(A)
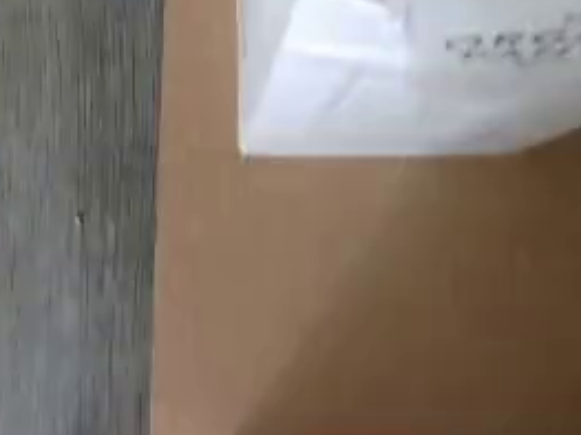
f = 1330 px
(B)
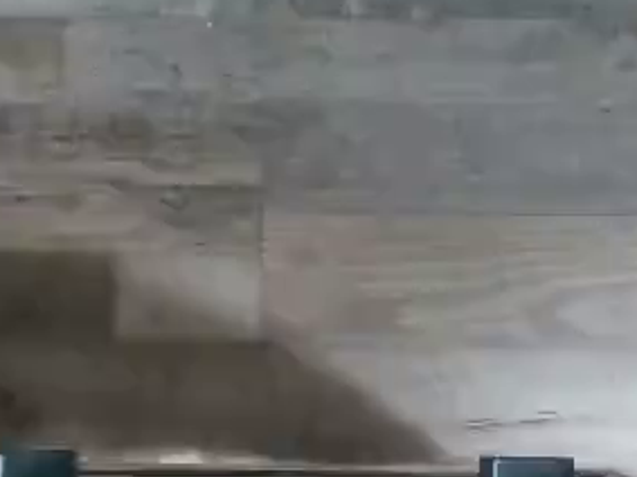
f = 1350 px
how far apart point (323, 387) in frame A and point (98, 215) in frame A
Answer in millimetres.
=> 102 mm.
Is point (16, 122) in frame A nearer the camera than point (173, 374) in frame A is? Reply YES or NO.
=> NO.
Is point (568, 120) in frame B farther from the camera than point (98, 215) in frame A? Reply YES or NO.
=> YES.
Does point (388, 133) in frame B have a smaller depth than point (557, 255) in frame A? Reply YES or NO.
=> NO.
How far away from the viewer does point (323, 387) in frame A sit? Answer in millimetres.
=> 312 mm.
